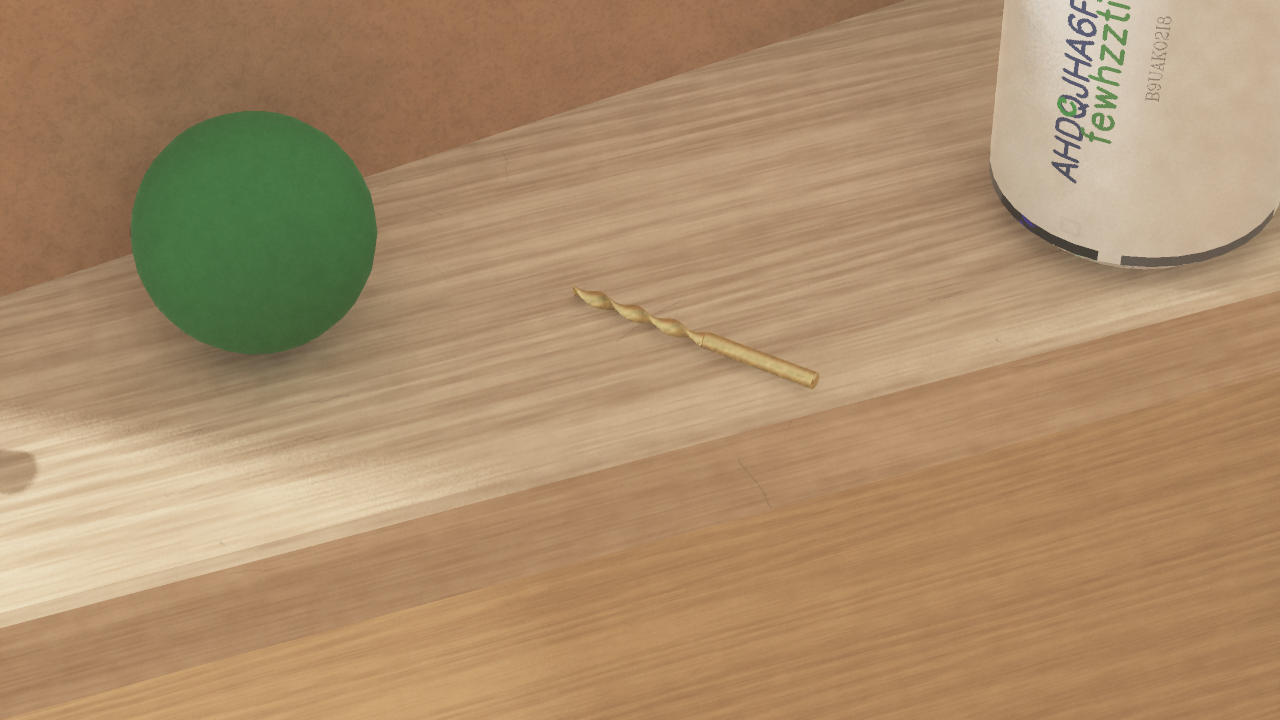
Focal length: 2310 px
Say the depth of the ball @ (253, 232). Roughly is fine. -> It's 457 millimeters away.
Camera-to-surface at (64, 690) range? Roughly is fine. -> It's about 459 millimeters away.
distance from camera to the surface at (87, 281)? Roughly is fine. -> Somewhere near 510 millimeters.
